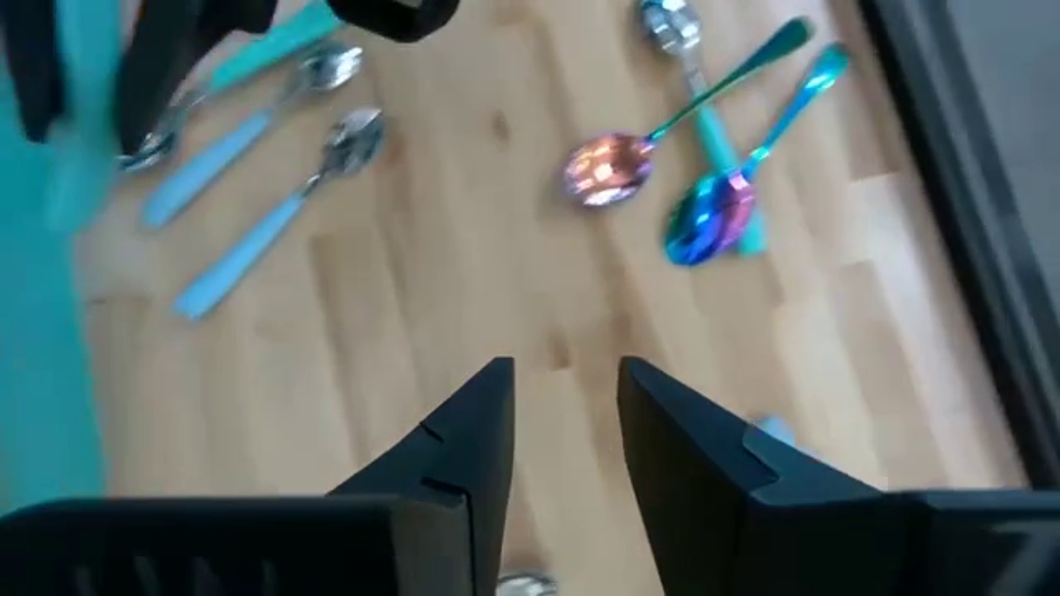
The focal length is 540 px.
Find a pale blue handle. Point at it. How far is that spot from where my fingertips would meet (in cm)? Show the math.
Where the fingertips would meet: pixel (581, 388), depth: about 10.9 cm
Pale blue handle: pixel (211, 287), depth: about 29.5 cm
Forward = object depth - fingertip depth = 29.5 - 10.9 = 18.6 cm
Right of the fingertips: about -18.5 cm
Down from the fingertips: about -2.3 cm
Total distance = sqrt(forward^2 + right^2 + down^2) = sqrt(18.6^2 + (-18.5)^2 + (-2.3)^2) = 26.3 cm
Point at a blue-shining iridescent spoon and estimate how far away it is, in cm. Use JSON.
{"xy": [713, 212], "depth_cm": 33.3}
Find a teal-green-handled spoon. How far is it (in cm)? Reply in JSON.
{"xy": [608, 164], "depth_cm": 32.6}
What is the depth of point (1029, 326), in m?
0.35
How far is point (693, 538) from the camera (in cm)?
7.4
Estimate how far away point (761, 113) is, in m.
0.36
